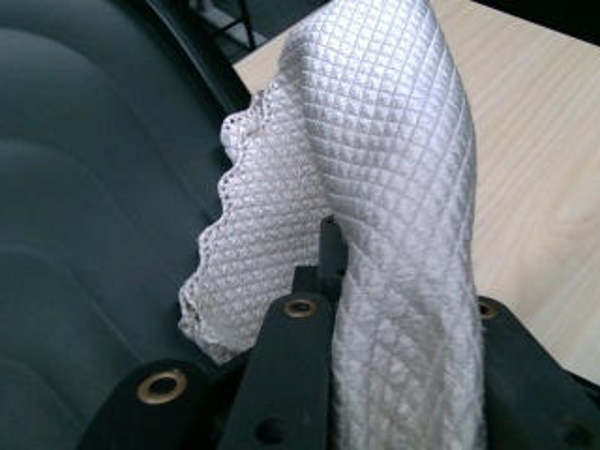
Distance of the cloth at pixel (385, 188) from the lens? Depth: 0.074 meters.
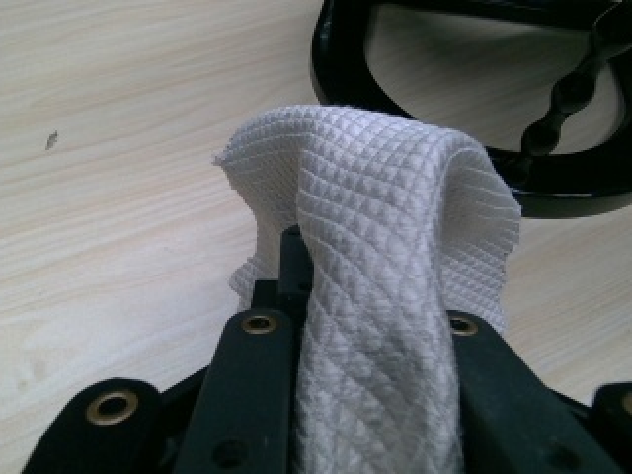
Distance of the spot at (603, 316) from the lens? Depth: 0.224 meters.
